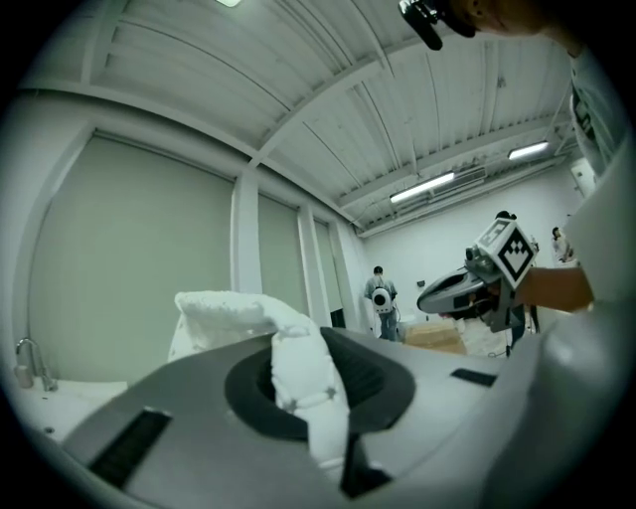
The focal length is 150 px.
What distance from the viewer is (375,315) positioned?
278.5 cm

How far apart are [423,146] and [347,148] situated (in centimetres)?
115.5

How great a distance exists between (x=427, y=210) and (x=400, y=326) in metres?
2.420

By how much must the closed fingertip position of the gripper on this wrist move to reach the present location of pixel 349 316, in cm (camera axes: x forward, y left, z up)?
(224.8, -52.3, -98.7)

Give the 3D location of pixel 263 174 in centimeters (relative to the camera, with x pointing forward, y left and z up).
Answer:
(155.3, 61.5, 91.9)

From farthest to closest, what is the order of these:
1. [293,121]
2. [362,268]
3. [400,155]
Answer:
[362,268]
[400,155]
[293,121]

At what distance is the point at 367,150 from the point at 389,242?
228.6cm

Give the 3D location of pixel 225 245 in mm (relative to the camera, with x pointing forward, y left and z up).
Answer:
(1175, 795, 79)

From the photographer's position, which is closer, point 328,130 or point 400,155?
point 328,130

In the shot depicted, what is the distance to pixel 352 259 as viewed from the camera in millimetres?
2806

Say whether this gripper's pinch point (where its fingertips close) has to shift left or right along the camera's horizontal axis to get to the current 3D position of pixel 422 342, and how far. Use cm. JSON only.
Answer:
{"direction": "right", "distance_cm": 97.7}

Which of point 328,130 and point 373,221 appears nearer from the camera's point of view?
point 328,130

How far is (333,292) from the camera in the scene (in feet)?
7.574

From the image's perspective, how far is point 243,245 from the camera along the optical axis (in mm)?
1181

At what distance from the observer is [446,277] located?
20.8 centimetres

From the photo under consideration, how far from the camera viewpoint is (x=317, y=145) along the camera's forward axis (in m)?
1.543

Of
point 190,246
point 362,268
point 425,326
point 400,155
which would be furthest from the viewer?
point 362,268

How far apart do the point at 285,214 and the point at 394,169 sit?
1849 millimetres

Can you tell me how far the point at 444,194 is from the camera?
2.356 metres

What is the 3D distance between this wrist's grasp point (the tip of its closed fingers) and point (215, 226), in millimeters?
1391

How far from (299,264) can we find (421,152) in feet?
7.931

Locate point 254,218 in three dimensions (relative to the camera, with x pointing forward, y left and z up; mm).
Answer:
(1348, 595, 344)

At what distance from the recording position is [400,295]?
307.6 cm

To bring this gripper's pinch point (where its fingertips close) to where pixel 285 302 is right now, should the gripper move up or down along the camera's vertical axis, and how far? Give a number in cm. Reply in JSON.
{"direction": "down", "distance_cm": 46.0}

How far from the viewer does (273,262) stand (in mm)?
1561

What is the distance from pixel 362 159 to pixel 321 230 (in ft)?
4.248

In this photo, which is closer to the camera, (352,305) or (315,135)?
(315,135)
